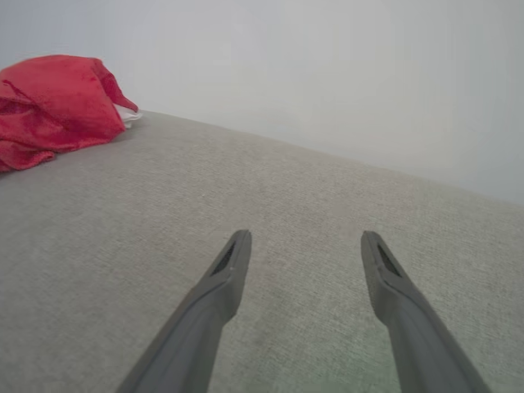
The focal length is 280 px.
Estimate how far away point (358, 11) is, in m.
0.459
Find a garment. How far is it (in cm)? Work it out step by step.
Pixel: (38, 105)
Edges: (15, 63), (47, 161)
Apparent span = √((47 - 15)² + (161 - 63)²) = 103 px
Physical span ≈ 11.1 cm
Distance = focal length · physical span / apparent span = 280 · 11.1 / 103 = 30.2 cm
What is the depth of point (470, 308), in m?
0.165
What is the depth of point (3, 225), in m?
0.211
